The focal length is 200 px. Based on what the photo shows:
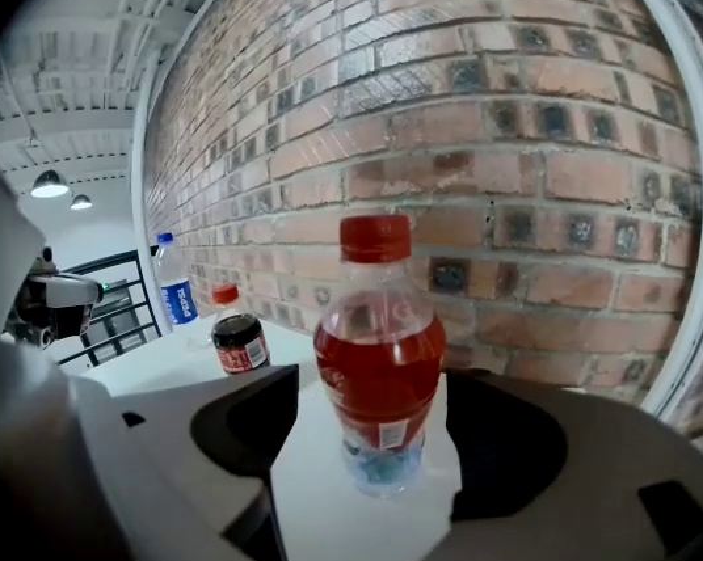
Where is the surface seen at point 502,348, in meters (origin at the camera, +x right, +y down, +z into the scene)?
(0.197, 0.092, 0.211)

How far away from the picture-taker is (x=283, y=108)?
0.286m

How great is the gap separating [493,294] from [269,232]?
0.401 meters

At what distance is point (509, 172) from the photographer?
6.13 inches

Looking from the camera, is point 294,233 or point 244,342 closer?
point 244,342

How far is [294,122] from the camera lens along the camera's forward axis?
282 millimetres

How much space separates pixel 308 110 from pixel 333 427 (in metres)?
0.458

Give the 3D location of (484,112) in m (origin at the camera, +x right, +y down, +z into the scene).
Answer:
(0.143, -0.187, 0.146)

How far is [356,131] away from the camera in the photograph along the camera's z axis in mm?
233

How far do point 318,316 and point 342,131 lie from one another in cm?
31.6

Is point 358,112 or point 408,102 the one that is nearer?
point 408,102

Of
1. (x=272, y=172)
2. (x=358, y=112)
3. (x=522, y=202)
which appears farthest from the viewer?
(x=272, y=172)

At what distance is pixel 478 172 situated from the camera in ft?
0.571

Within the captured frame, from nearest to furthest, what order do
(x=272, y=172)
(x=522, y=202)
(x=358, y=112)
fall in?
1. (x=522, y=202)
2. (x=358, y=112)
3. (x=272, y=172)

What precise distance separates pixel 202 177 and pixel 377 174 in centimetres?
62.2

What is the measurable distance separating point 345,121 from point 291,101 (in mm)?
140

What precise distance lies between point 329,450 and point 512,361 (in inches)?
9.95

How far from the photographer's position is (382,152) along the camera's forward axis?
224 millimetres

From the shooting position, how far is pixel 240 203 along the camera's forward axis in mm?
420

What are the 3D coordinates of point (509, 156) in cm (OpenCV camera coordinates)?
(16.7, -13.3, 15.0)

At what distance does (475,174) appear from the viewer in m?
0.176

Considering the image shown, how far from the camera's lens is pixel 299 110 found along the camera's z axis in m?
0.270

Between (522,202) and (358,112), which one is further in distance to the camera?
(358,112)
